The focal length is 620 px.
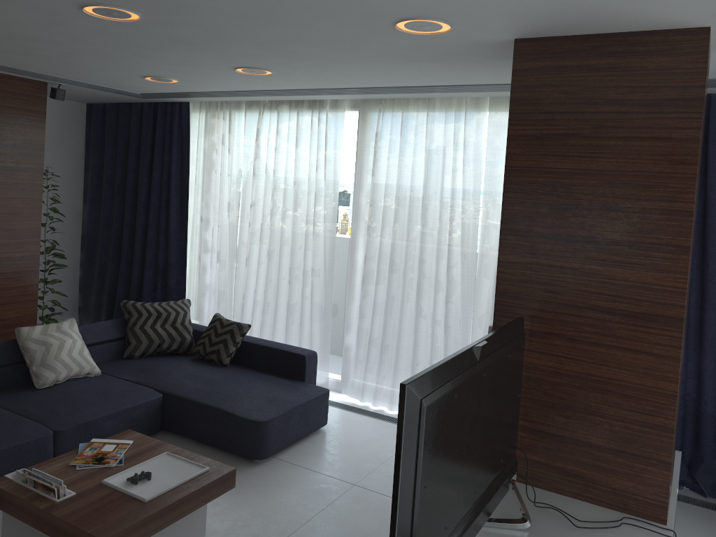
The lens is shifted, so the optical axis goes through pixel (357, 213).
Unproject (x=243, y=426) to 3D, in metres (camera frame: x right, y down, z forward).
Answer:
(-0.74, 1.38, 3.98)

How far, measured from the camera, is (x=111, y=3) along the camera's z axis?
2711mm

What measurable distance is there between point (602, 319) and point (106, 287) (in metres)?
5.56

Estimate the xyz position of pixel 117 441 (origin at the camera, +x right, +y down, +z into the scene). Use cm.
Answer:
(-131, 124, 336)

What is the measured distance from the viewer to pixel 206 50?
359 centimetres

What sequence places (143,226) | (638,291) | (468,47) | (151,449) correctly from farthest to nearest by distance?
(143,226) → (151,449) → (468,47) → (638,291)

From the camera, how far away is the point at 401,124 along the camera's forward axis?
5.06 meters

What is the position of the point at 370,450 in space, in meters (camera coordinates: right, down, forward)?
(0.09, 1.65, 4.29)

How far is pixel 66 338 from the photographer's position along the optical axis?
441 centimetres

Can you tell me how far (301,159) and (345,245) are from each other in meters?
0.87

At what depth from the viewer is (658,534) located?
8.15ft

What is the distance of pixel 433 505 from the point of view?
1.85m

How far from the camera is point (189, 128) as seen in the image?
615 centimetres

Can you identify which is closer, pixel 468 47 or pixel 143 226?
pixel 468 47

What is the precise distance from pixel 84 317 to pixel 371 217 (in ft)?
12.7

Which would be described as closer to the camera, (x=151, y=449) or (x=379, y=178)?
(x=151, y=449)

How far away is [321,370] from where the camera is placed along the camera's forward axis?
5.47 meters

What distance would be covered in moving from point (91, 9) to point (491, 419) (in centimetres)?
248

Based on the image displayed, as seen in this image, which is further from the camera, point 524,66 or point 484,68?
point 484,68

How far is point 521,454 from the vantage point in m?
2.85

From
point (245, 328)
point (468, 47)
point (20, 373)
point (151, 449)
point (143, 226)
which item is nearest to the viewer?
point (468, 47)

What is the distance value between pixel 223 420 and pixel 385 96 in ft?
8.77

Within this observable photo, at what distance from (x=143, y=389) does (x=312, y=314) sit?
161 centimetres
